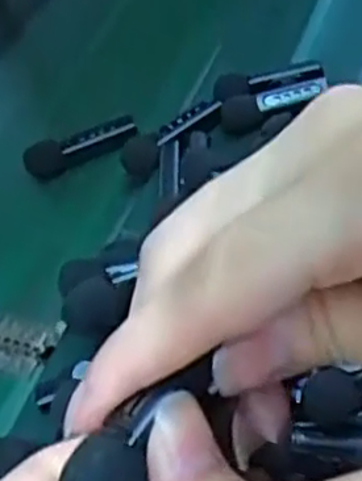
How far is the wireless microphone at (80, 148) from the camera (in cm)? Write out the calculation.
Edges: (25, 169), (134, 119)
Real size parallel to the image plane ≈ 6.9 cm
Apparent size = sqrt((134 - 25)^2 + (169 - 119)^2) = 120 px
Focal length ≈ 790 px
Depth = focal length * real size / apparent size = 790 * 6.9 / 120 = 45.4 cm
